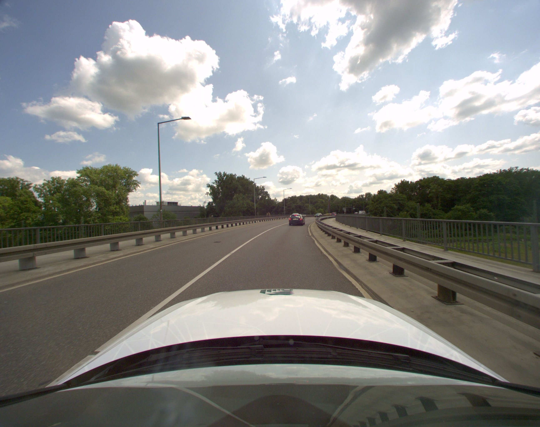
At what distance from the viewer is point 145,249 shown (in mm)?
8483

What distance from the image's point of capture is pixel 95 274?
17.0 ft

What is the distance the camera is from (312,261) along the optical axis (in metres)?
6.57

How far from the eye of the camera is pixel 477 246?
5.51 meters

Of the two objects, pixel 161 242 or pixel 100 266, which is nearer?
pixel 100 266

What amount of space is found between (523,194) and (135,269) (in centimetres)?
11361

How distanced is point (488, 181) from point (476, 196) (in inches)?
246

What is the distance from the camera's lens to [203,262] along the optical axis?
20.9 ft

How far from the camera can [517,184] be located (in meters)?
72.5

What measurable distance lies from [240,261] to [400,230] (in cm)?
742

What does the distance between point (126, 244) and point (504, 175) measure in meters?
118

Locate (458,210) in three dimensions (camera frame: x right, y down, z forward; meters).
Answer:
(60.36, -0.65, 66.16)

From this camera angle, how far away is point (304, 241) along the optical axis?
440 inches

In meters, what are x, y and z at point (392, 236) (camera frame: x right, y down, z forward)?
(6.11, 1.25, 10.39)

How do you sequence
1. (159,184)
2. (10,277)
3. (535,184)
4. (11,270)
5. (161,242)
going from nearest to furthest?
1. (10,277)
2. (11,270)
3. (161,242)
4. (159,184)
5. (535,184)

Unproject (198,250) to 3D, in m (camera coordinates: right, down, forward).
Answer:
(-3.09, 1.54, 8.32)

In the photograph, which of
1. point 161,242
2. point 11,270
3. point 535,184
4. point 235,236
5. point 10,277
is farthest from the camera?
point 535,184

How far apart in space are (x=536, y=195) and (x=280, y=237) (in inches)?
4600

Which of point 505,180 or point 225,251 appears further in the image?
point 505,180

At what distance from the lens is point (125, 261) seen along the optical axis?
21.7 feet

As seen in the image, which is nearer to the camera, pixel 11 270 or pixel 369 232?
pixel 11 270

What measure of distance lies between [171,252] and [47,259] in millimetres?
3473

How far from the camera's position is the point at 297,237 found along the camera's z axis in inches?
503
